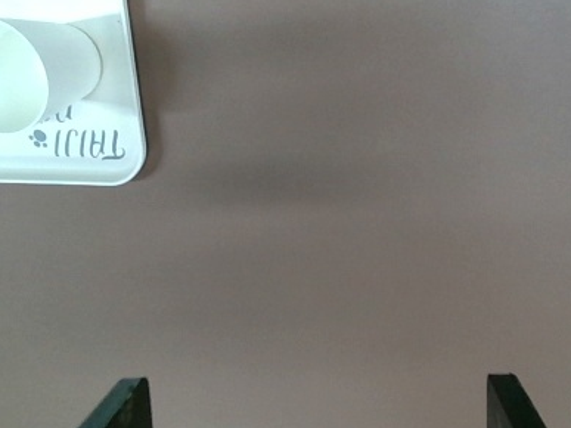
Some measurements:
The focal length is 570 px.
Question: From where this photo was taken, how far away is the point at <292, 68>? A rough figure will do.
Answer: 41 cm

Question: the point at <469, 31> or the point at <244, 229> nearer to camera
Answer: the point at <469, 31>

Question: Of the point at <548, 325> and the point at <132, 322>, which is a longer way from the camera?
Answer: the point at <132, 322>

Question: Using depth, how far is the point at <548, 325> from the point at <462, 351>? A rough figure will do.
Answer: 7 cm

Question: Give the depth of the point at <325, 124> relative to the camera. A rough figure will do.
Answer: 42 cm

